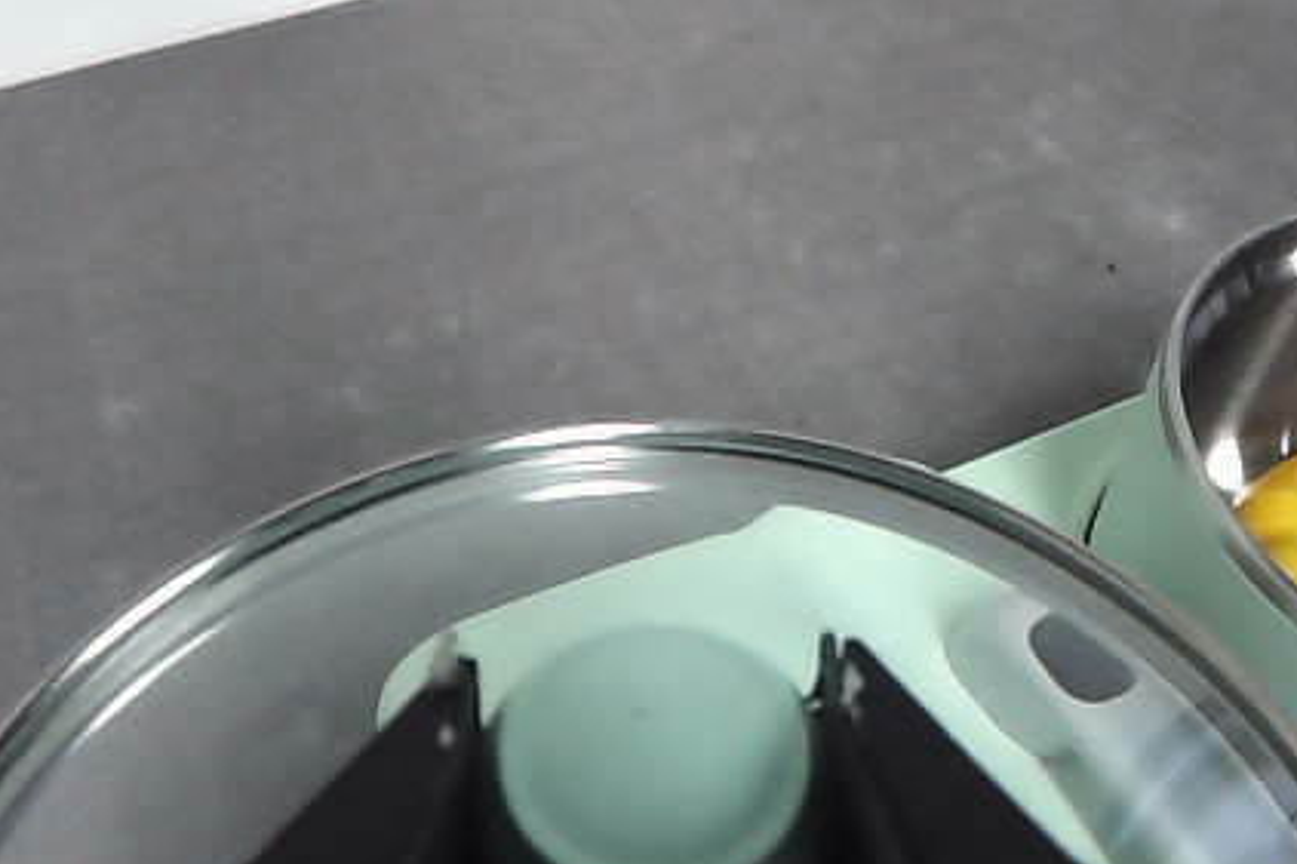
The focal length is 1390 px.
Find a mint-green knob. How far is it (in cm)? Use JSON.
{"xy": [653, 862], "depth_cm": 10.5}
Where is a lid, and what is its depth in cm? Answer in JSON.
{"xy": [204, 717], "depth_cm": 16.8}
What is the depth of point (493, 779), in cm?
11.1
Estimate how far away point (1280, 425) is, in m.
0.385
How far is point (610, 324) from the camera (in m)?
0.522
